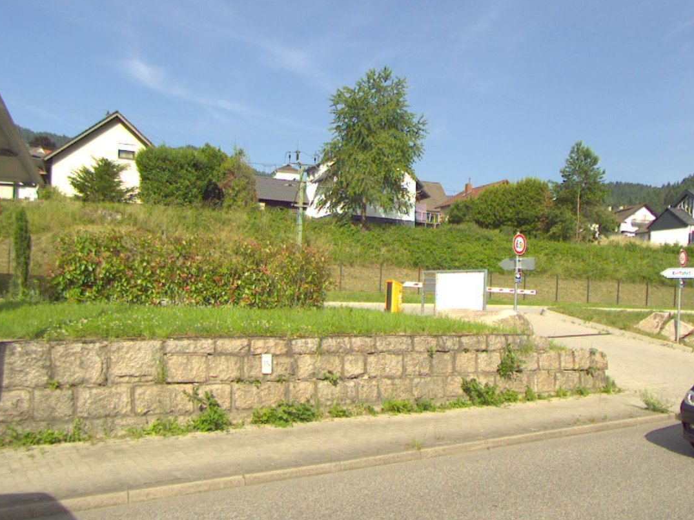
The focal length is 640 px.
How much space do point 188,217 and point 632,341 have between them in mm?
36932

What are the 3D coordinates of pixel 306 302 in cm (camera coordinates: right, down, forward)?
(-76, 77, 1195)

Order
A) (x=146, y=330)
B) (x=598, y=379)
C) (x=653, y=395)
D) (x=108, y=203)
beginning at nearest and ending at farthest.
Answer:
(x=146, y=330), (x=653, y=395), (x=598, y=379), (x=108, y=203)

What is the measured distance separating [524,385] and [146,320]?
18.9 ft

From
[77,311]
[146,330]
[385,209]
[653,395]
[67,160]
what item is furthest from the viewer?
[385,209]

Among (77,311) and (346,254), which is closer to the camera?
(77,311)

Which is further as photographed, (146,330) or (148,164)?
(148,164)

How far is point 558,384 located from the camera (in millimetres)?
10342

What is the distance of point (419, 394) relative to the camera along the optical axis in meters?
8.65

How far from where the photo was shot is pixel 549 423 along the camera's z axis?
7.80 meters

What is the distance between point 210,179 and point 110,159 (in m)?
10.1

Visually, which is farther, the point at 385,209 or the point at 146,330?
the point at 385,209

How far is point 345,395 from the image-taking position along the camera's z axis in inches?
312

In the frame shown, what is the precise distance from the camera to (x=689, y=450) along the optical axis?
22.7 ft

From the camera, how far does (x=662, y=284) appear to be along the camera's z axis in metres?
61.9

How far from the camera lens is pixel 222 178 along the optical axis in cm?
5550

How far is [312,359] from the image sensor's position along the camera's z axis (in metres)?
7.71

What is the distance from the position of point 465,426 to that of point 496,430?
364 millimetres

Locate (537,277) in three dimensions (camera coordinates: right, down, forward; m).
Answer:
(16.33, 1.54, 55.98)

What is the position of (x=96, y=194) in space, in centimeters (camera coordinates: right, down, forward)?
(-1927, -485, 4812)

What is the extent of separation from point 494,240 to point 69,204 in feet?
118

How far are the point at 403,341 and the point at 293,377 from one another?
5.93 ft

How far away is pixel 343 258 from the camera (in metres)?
50.1
